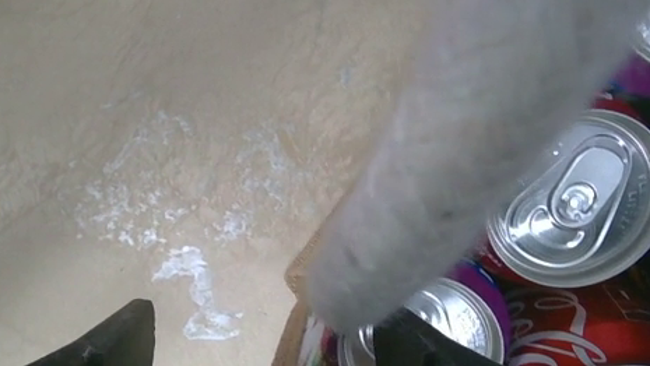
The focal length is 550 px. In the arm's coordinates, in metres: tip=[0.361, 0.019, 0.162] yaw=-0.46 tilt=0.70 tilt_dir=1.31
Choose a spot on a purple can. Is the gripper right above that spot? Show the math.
Purple can: at (468, 273)
Spot straight below the gripper: (312, 226)
Offset right in the image ≈ 0.061 m
Offset up in the image ≈ 0.003 m
Image right, in the arm's axes = (cos(yaw), sin(yaw)) = (cos(-0.46), sin(-0.46)) = (0.896, -0.444)
Image up, in the arm's axes = (-sin(yaw), cos(yaw)) = (0.444, 0.896)
Move = offset right × image right + offset up × image up = 0.061 × (0.896, -0.444) + 0.003 × (0.444, 0.896) = (0.056, -0.024) m
New position = tip + move = (0.361, 0.019) + (0.056, -0.024) = (0.417, -0.005) m
Distance to move = √(0.056² + (-0.024)²) = 0.061 m
Lined up (within 0.02 m)? 0.061 ≥ 0.02, so no
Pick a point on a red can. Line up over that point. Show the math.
Red can: at (571, 333)
Spot straight below the gripper: (312, 226)
Offset right in the image ≈ 0.095 m
Offset up in the image ≈ -0.016 m
Image right, in the arm's axes = (cos(yaw), sin(yaw)) = (cos(-0.46), sin(-0.46)) = (0.896, -0.444)
Image up, in the arm's axes = (-sin(yaw), cos(yaw)) = (0.444, 0.896)
Move = offset right × image right + offset up × image up = 0.095 × (0.896, -0.444) + (-0.016) × (0.444, 0.896) = (0.078, -0.057) m
New position = tip + move = (0.361, 0.019) + (0.078, -0.057) = (0.439, -0.038) m
Distance to move = √(0.078² + (-0.057)²) = 0.097 m
Lined up already (within 0.02 m)? 0.097 ≥ 0.02, so no
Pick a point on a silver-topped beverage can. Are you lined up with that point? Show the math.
Silver-topped beverage can: at (589, 210)
Spot straight below the gripper: (312, 226)
Offset right in the image ≈ 0.091 m
Offset up in the image ≈ 0.025 m
Image right, in the arm's axes = (cos(yaw), sin(yaw)) = (cos(-0.46), sin(-0.46)) = (0.896, -0.444)
Image up, in the arm's axes = (-sin(yaw), cos(yaw)) = (0.444, 0.896)
Move = offset right × image right + offset up × image up = 0.091 × (0.896, -0.444) + 0.025 × (0.444, 0.896) = (0.093, -0.018) m
New position = tip + move = (0.361, 0.019) + (0.093, -0.018) = (0.454, 0.001) m
Distance to move = √(0.093² + (-0.018)²) = 0.095 m
Lined up (within 0.02 m)? 0.095 ≥ 0.02, so no
